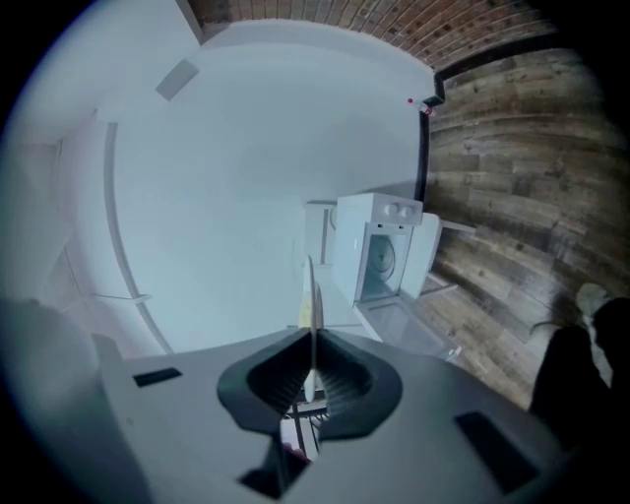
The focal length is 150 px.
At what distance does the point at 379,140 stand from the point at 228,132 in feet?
2.59

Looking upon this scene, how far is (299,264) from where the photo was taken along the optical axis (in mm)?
849

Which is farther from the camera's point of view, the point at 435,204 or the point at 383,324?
the point at 435,204

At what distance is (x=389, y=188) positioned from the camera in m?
0.79

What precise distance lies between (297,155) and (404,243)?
2.079 ft

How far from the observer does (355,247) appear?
54.5 centimetres

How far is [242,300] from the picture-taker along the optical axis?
85.9 centimetres

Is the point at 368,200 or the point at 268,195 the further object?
the point at 268,195

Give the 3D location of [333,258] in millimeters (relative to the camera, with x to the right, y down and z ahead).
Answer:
(95, 41, 831)

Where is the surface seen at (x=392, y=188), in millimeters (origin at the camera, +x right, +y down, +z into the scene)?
(455, -376, 796)

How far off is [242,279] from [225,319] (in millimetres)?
372

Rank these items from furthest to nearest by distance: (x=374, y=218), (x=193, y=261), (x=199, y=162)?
(x=193, y=261), (x=199, y=162), (x=374, y=218)

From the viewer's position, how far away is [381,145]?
695 millimetres

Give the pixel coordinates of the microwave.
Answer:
(379,251)

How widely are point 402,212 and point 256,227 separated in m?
0.66

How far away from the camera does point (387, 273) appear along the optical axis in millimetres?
654

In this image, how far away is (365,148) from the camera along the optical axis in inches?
27.14

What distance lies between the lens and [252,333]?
96.7 centimetres

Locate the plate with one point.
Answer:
(314, 305)
